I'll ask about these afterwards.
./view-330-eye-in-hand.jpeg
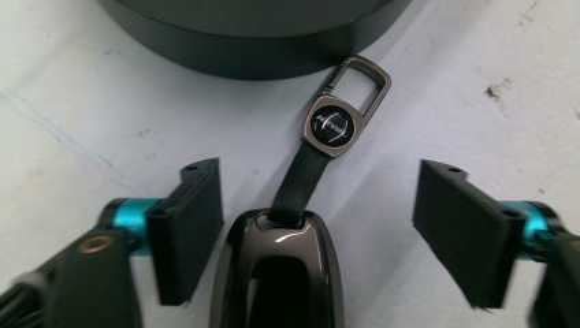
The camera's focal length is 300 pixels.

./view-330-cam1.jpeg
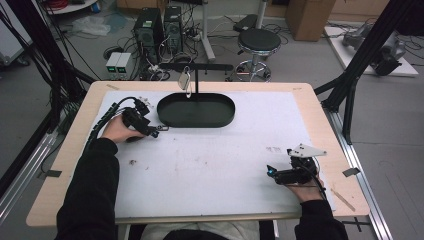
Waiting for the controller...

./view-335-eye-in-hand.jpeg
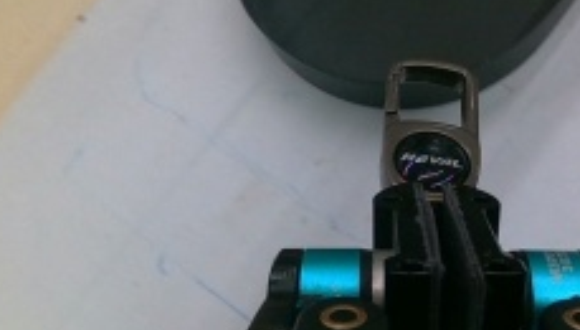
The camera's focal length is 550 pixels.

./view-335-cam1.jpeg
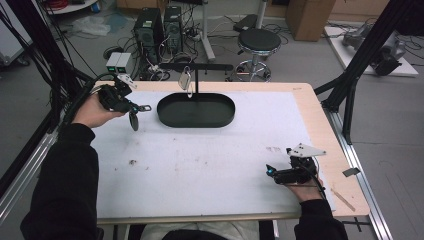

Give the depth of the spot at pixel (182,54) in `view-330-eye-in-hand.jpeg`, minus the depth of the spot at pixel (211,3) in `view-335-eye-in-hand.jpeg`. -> -0.175 m
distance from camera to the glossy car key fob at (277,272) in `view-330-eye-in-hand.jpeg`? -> 0.090 m
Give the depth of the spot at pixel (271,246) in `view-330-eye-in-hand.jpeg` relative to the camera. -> 0.090 m
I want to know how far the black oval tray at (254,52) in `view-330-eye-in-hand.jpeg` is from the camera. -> 0.095 m
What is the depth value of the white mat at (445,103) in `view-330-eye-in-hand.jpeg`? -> 0.121 m
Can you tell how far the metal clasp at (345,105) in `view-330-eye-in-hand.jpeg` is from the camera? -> 0.109 m
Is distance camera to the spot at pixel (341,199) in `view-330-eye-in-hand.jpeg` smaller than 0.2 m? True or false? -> true
